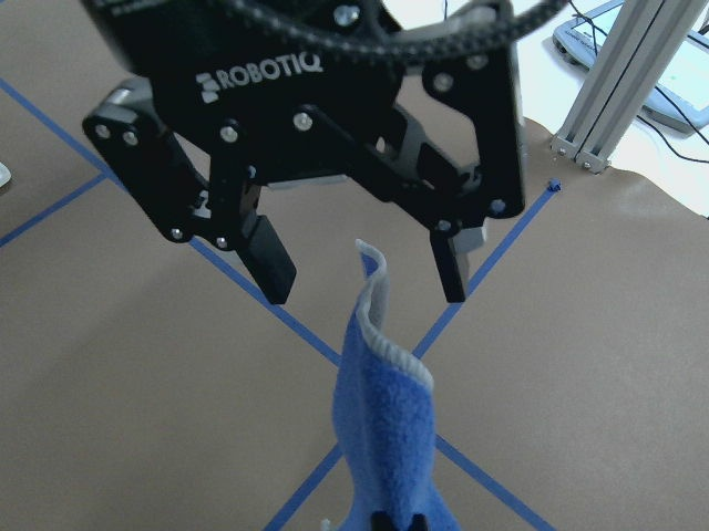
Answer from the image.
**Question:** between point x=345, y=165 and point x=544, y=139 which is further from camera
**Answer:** point x=544, y=139

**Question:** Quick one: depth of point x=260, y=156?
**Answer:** roughly 16.7 centimeters

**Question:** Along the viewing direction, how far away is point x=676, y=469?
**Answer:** roughly 43.2 centimeters

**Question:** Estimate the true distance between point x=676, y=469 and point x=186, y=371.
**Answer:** roughly 43.2 centimeters

